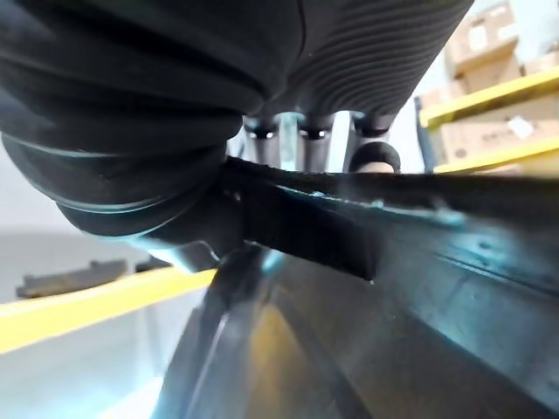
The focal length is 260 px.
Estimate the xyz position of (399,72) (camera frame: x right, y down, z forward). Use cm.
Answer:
(3.2, -3.8, 6.9)

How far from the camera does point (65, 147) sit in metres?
0.042

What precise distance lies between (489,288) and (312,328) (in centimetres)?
4.1

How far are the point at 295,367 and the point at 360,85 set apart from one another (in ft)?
0.251

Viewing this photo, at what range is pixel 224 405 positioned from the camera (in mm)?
76

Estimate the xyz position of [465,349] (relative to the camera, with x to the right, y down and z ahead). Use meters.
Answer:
(0.037, 0.026, 0.052)

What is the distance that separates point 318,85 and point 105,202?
5.8cm

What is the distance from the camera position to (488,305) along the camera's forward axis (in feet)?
0.160

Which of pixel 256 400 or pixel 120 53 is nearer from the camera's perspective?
pixel 120 53

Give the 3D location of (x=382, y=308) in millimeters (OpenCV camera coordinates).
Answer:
(26, 22, 64)

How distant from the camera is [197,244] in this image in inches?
2.93

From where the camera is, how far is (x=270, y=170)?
7.3cm

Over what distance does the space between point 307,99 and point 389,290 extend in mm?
56

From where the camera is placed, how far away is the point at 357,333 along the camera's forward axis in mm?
64

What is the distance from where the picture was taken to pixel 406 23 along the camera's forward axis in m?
0.053

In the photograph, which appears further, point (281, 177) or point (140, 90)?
point (281, 177)

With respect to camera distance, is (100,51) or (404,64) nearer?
(100,51)

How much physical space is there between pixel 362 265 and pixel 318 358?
26mm

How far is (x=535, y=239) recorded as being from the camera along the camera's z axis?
0.043m

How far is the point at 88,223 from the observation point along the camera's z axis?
0.058 m

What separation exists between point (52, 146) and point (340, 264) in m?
0.065
